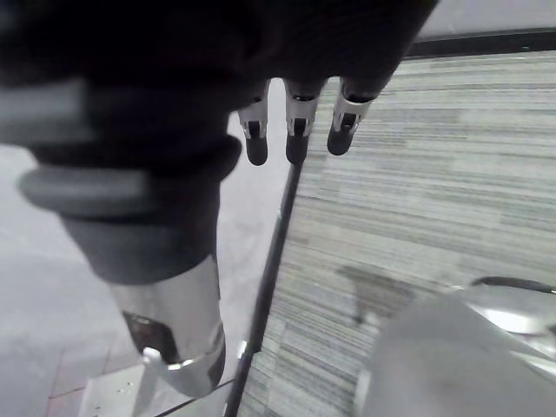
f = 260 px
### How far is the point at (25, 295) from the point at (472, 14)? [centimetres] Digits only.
80

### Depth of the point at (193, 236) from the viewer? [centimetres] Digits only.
6

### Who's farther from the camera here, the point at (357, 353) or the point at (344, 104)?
point at (357, 353)

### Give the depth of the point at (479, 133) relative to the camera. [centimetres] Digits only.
55

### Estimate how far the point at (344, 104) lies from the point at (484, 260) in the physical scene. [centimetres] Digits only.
56

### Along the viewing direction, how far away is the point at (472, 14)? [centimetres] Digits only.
47

